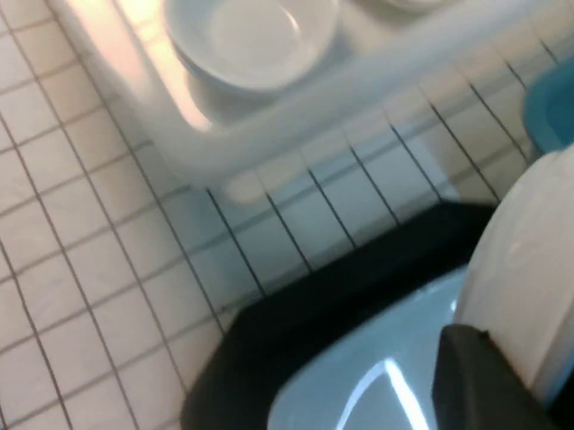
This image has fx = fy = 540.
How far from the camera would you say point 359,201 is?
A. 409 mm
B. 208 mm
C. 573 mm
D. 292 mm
A. 409 mm
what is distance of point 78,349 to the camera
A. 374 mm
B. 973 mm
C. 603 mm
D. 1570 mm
A. 374 mm
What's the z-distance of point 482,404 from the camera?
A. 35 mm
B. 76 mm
B. 76 mm
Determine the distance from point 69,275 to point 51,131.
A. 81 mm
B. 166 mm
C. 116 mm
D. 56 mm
C. 116 mm
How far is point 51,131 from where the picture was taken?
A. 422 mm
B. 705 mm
A. 422 mm
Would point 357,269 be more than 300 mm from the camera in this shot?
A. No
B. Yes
B. Yes
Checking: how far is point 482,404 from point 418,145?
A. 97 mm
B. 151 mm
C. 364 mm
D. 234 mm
C. 364 mm
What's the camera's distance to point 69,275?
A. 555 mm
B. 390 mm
B. 390 mm
